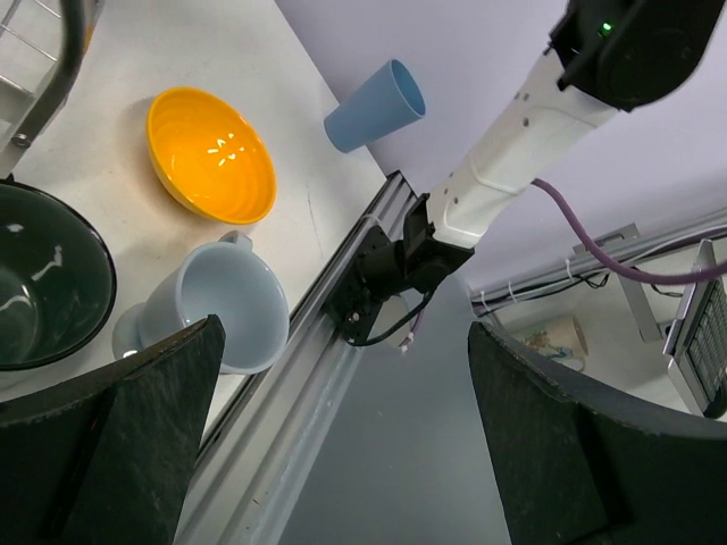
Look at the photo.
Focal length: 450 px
Someone sees this photo directly on a screen. Which half, right or left, should they look at to find the glossy black bowl at (57, 263)?
left
If a pan meant to centre the silver dish rack at (31, 23) went the wrong way, which edge of the view would the silver dish rack at (31, 23) drift toward, right or left?
left
